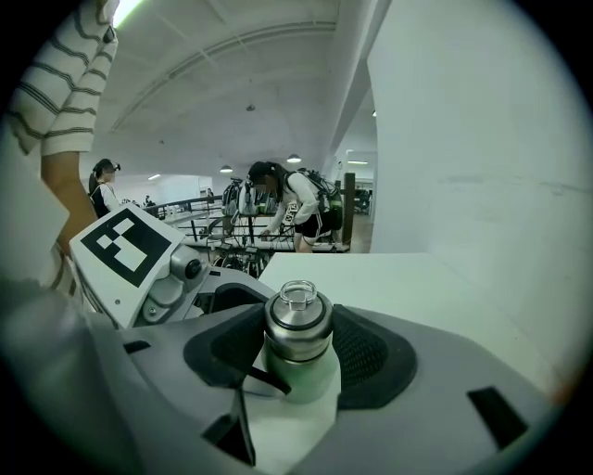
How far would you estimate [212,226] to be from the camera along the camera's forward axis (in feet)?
7.418

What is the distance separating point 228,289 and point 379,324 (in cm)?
13.7

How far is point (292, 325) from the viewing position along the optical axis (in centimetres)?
8.1

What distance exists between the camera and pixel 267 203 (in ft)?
5.127

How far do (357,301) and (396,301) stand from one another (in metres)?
0.089

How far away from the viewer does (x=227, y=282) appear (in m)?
0.136

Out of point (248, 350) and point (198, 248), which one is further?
point (198, 248)

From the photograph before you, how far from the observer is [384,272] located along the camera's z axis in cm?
36.5

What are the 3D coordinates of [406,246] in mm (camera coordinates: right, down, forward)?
(544, 44, 599)

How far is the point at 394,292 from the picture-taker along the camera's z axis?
284 mm

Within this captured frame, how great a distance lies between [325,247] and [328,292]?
2167 millimetres

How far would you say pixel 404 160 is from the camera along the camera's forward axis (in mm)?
560

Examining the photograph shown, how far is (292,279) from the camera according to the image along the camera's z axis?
0.355 m

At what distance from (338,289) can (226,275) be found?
26.2 cm

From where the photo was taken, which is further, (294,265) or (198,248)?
(198,248)

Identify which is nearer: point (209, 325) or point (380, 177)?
point (209, 325)

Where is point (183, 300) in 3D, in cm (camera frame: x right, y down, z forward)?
(-9.8, 5.4, 9.6)

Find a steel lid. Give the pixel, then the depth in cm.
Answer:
(298, 327), 8.0 cm
